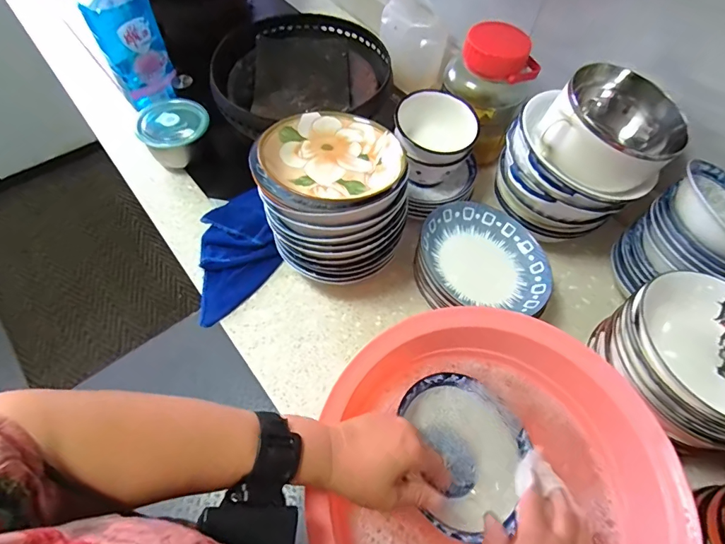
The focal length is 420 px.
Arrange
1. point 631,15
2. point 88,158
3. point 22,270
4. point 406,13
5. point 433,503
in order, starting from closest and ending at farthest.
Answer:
point 433,503 < point 631,15 < point 406,13 < point 22,270 < point 88,158

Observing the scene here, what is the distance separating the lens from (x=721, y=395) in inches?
17.91

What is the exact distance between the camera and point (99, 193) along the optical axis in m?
1.53

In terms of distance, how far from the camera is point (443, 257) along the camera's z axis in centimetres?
55.9

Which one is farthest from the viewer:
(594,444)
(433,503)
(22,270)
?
(22,270)

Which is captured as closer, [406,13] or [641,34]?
[641,34]

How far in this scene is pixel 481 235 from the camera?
60.3cm

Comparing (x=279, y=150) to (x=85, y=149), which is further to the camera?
(x=85, y=149)

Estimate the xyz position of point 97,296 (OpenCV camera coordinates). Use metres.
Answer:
(-0.881, 0.081, 1.401)

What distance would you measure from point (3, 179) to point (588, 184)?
1930 millimetres

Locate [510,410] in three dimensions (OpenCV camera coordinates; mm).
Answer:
(178, 166, 505)

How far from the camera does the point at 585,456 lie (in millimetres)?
467

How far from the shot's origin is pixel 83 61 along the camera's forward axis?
127.1cm

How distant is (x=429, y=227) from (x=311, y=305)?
201mm

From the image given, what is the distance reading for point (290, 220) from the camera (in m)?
0.49

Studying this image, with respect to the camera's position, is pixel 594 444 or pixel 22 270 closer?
pixel 594 444

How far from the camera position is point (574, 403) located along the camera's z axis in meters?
0.48

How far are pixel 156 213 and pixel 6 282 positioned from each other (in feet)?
3.57

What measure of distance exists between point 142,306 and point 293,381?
3.506 ft

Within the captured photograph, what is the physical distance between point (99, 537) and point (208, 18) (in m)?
0.93

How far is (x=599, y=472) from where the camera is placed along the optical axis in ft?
1.53

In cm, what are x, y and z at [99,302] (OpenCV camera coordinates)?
(-86.7, 10.1, 138.9)

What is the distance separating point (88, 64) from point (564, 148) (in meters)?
1.39
